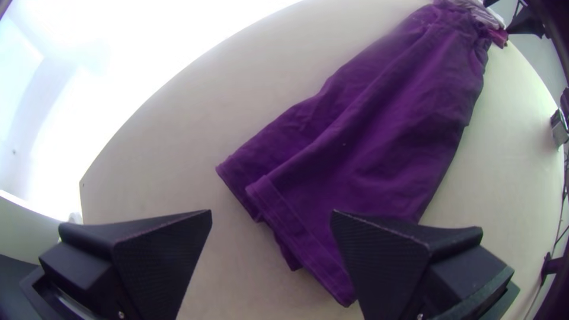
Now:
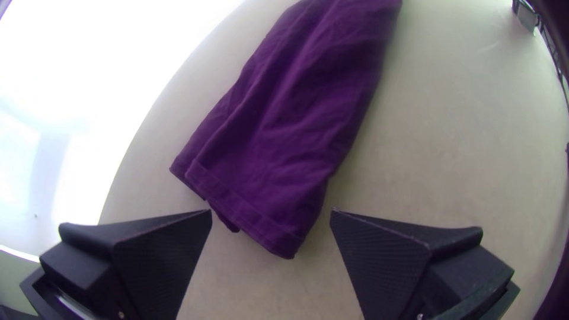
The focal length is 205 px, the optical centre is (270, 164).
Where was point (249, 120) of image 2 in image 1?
[338, 152]
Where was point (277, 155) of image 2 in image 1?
[366, 208]
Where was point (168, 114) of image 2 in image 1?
[210, 88]
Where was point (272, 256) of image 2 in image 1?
[320, 297]
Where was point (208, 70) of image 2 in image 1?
[274, 57]
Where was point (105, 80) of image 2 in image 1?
[138, 18]
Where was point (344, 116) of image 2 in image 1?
[426, 188]
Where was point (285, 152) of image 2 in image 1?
[374, 208]
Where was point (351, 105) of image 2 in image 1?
[433, 179]
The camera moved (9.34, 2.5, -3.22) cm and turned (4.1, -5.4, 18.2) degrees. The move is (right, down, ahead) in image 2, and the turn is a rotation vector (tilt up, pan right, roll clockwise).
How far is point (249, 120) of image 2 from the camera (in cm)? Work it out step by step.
Match in image 1: (338, 152)
Lens distortion: small
Corrected for the turn = (338, 152) rotated by (-4.1, 5.4, -18.2) degrees = (354, 142)
Disparity in x = 354 - 249 = 105 px
Pixels from centre = 354 - 270 = 84 px
Depth = (focal length × move right - pixels from centre × move ahead) / disparity = (205 × 9.34 - 84 × (-3.22)) / 105 = (1914.7 - (-270.48)) / 105 = 2185.18 / 105 = 20.8 cm
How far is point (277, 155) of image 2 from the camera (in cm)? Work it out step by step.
Match in image 1: (366, 208)
Lens distortion: too large to triangulate
Depth by eye ≈ 17.2 cm
